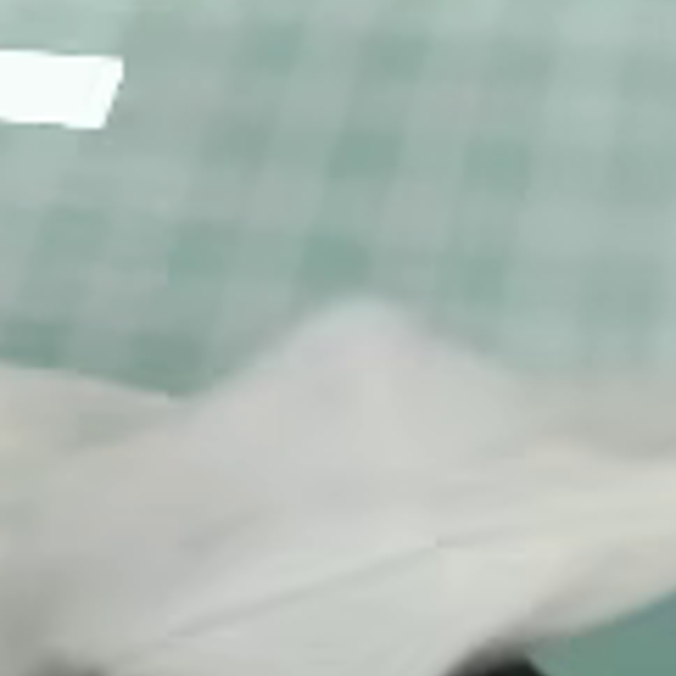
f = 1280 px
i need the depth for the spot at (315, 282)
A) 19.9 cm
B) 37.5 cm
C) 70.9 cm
C)
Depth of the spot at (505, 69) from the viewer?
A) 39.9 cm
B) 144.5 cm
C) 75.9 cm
C)
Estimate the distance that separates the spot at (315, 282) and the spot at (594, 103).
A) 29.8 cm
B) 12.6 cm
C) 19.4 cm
C)
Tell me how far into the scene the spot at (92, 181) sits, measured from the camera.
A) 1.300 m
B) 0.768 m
B)
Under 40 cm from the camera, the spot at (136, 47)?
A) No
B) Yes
A)
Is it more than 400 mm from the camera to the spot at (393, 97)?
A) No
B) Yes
B)
